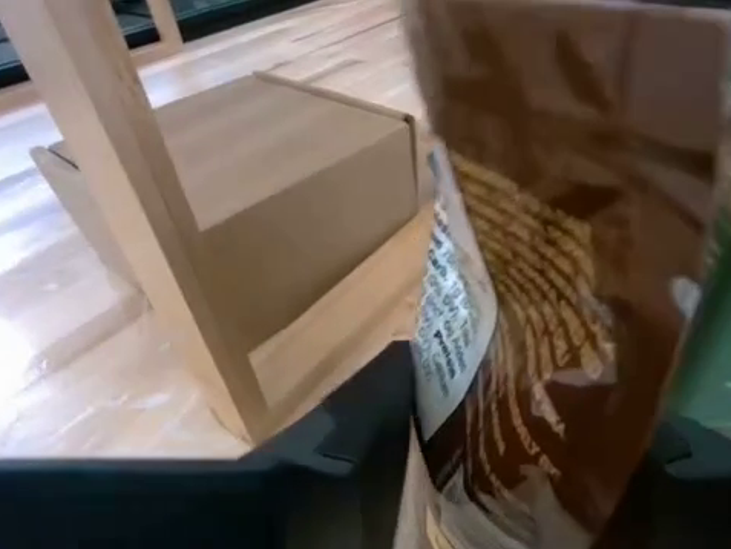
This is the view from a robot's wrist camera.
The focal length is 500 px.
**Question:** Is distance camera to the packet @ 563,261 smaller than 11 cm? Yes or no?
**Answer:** Yes.

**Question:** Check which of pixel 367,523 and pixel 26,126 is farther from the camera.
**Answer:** I'd go with pixel 26,126.

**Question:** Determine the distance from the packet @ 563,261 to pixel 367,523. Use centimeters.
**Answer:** ~4.2 cm

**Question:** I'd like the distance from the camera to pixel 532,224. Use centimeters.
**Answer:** It's 6.2 cm away.

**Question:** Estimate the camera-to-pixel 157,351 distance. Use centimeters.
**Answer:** Pixel 157,351 sits about 18.7 cm away.

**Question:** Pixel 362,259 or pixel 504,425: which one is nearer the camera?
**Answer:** The nearer one is pixel 504,425.

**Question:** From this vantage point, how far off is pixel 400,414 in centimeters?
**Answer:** 8.2 cm from the camera.

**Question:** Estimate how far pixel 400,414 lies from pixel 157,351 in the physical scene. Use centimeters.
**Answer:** approx 13.3 cm

